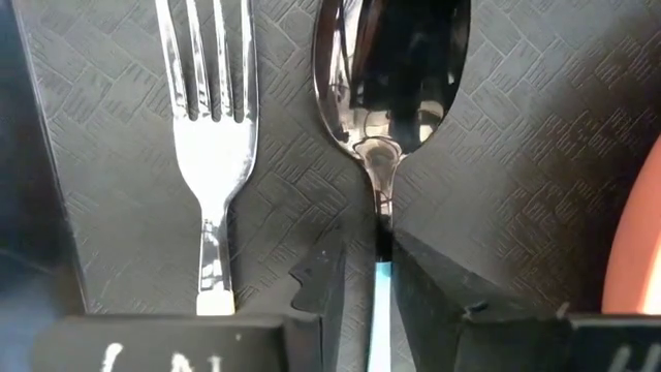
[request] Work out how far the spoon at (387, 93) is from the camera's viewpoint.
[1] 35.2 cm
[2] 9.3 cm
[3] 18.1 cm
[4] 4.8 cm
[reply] 2
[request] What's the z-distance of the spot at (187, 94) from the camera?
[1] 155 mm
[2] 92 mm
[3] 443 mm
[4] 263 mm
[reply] 2
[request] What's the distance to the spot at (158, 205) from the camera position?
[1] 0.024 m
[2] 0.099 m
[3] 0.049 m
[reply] 2
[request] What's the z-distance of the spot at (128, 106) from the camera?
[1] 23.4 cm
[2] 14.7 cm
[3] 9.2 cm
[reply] 3
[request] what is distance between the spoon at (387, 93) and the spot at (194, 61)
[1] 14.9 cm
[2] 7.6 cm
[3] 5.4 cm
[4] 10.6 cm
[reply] 3
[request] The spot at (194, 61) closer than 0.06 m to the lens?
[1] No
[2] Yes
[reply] 1
